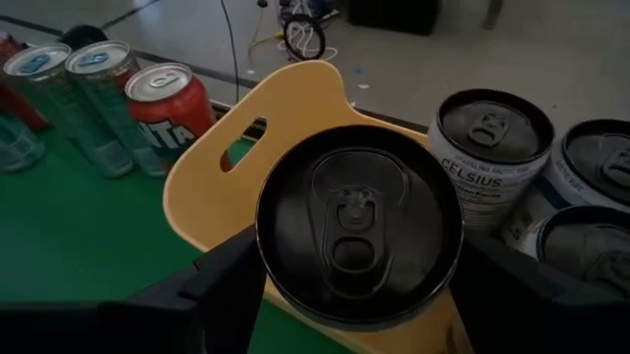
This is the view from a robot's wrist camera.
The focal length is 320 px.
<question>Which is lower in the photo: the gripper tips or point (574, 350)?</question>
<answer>In the photo, point (574, 350) appears lower than the gripper tips.</answer>
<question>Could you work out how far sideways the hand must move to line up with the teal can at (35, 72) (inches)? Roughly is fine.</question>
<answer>It comes to 10in left.</answer>
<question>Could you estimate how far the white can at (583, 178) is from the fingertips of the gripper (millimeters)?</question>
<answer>Something like 107mm.</answer>
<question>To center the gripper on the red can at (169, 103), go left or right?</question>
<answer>Easy: left.</answer>
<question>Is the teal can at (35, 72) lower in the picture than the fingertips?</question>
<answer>No.</answer>
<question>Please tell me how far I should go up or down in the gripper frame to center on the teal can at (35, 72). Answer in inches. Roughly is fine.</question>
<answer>You'd move 2in up.</answer>
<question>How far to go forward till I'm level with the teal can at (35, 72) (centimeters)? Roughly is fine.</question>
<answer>About 18cm, forward only.</answer>
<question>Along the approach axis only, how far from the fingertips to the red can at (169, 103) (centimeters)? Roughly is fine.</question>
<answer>Looks like 16cm.</answer>
